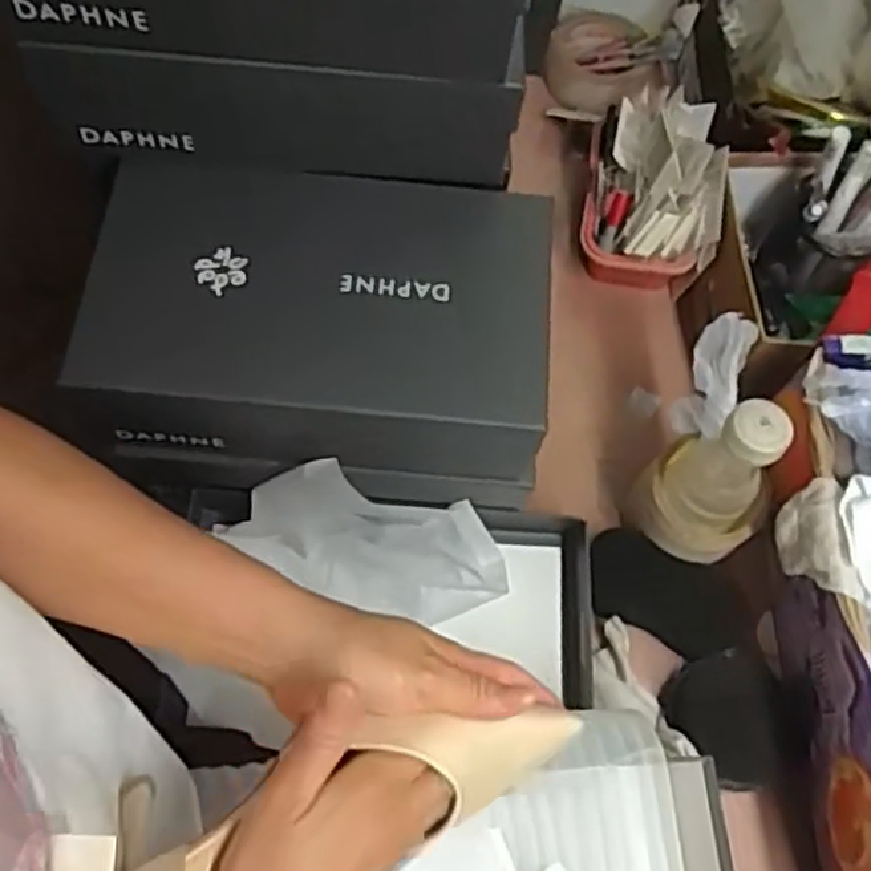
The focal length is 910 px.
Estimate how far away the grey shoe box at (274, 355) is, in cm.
63.1
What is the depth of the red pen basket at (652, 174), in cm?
80.3
